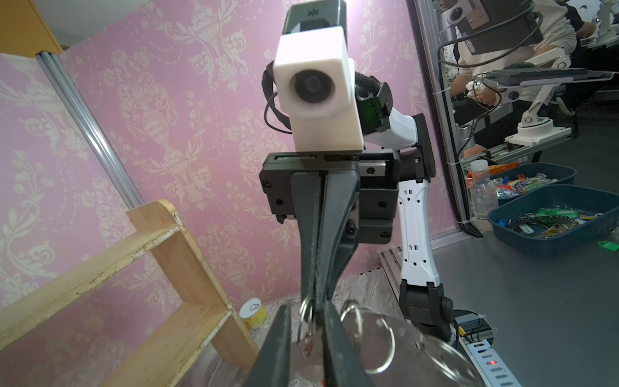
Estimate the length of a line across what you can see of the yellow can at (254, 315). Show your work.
Real size ≈ 9.2 cm
Edge pixels: (246, 302), (262, 327)
Apparent size = √((262 - 246)² + (327 - 302)²) = 30 px
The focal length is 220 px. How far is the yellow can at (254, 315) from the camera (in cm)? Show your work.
Distance = focal length × real size / apparent size = 220 × 9.2 / 30 = 67.5 cm
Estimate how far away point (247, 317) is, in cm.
67.6
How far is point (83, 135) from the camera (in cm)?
66.3
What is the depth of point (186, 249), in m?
0.449
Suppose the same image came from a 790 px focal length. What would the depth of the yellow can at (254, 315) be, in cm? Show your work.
Distance = focal length × real size / apparent size = 790 × 9.2 / 30 = 242.3 cm
